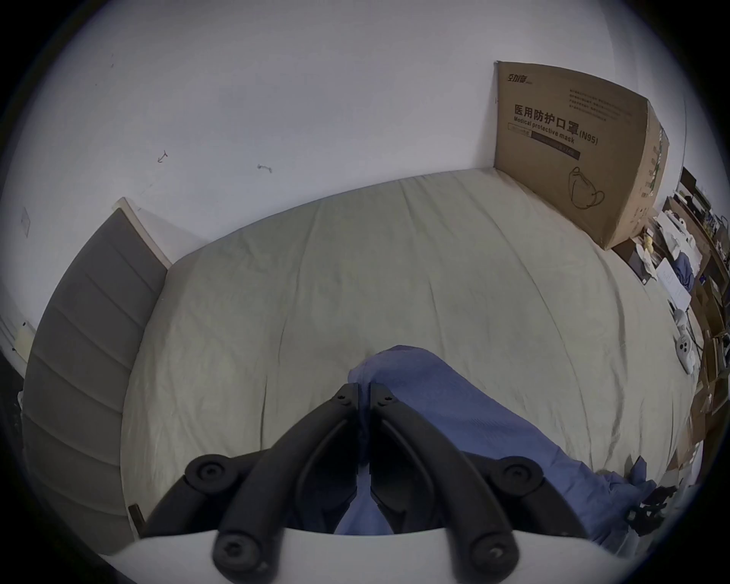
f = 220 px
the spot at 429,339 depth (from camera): 31.6 cm.
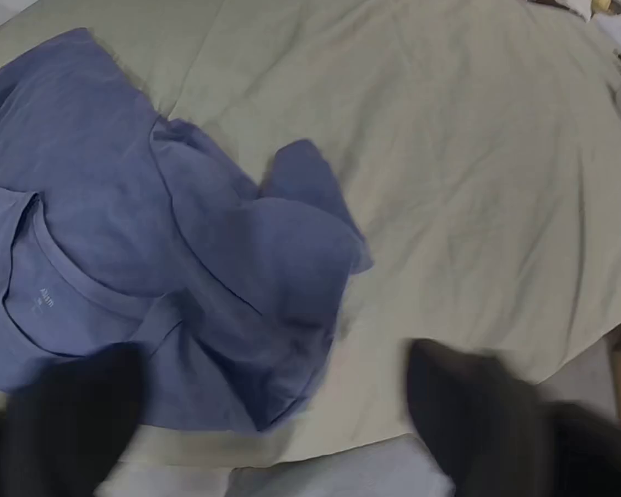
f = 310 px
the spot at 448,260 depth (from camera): 19.0 cm.
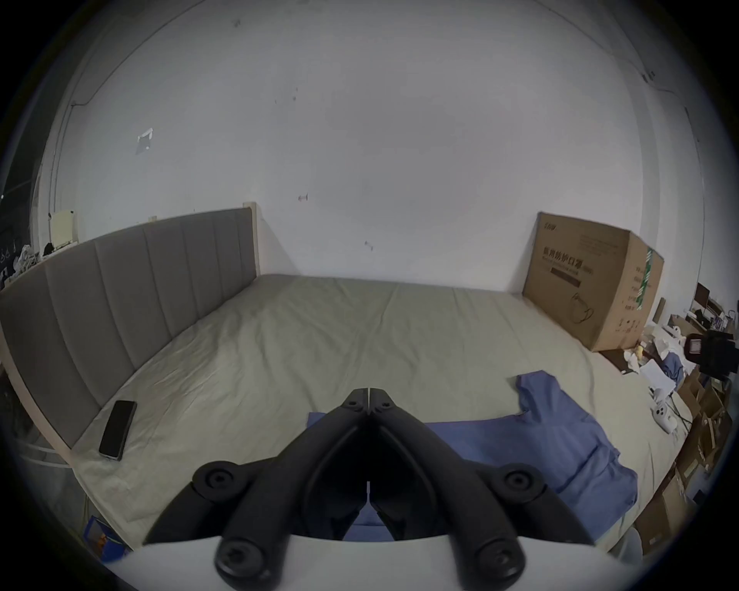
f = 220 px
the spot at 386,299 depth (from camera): 87.4 cm.
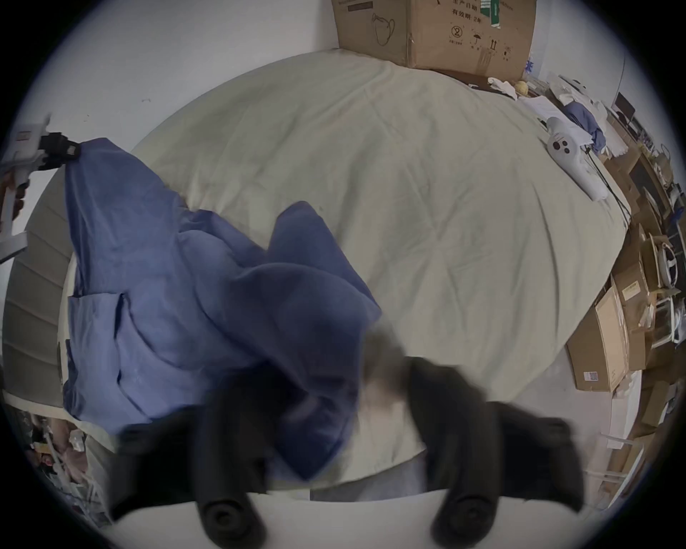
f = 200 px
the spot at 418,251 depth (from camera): 13.6 cm.
